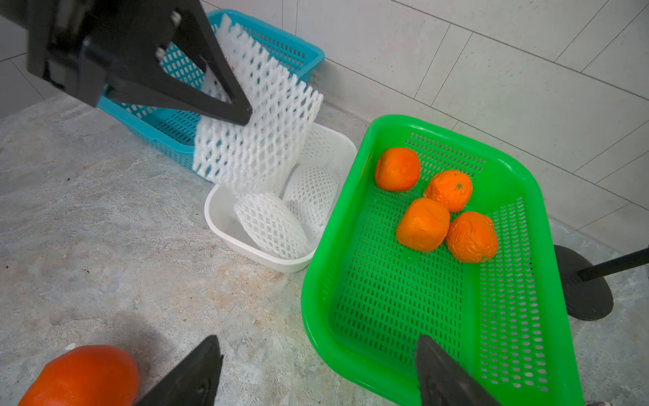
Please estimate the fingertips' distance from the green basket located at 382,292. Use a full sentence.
The Euclidean distance from the gripper fingertips to the green basket is 25.7 centimeters.
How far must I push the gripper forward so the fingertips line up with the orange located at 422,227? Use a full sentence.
In the gripper's forward direction, the gap from the tips to the orange located at 422,227 measures 22.2 centimeters.
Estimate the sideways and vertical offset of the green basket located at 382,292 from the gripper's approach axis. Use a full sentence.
It's 9.5 centimeters to the right and 15.1 centimeters down in the gripper's frame.
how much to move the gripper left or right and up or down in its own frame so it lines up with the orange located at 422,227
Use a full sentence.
Move the gripper 15.2 centimeters to the right and 7.2 centimeters down.
